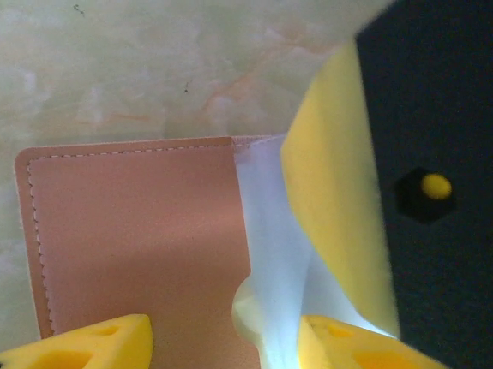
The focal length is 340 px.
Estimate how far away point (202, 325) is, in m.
0.097
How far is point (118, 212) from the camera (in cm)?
9.2
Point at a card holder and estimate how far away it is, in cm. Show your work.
Location: (134, 224)
Edge pixels: (33, 291), (248, 268)
Span in the image = sqrt((248 - 33)**2 + (291 - 268)**2) = 216 px
True span ~ 5.8 cm
Distance = focal length * true span / span in the image = 340 * 5.8 / 216 = 9.1 cm
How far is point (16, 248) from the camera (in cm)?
9.6
